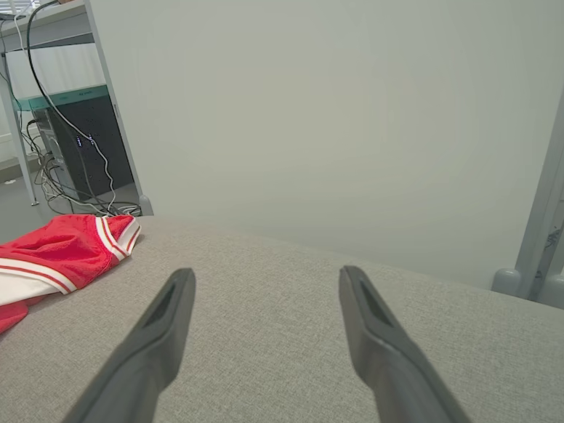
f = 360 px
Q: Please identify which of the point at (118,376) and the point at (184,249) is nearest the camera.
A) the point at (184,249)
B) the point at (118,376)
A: B
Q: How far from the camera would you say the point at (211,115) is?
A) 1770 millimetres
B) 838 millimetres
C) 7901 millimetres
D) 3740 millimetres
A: B
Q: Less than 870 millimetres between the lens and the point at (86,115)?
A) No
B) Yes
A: A
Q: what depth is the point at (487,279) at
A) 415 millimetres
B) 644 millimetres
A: B
